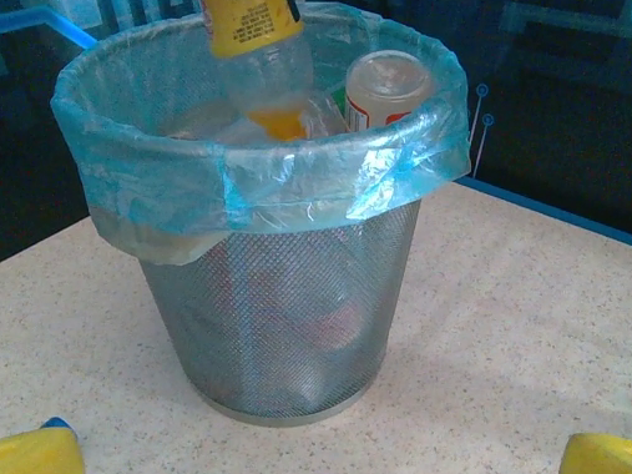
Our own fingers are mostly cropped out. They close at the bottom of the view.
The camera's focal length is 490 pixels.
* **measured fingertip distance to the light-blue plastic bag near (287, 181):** 16.4 centimetres
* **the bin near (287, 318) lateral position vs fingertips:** Left 2.2 centimetres
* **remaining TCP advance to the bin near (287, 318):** 21.6 centimetres
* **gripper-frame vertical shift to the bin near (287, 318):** Down 10.2 centimetres
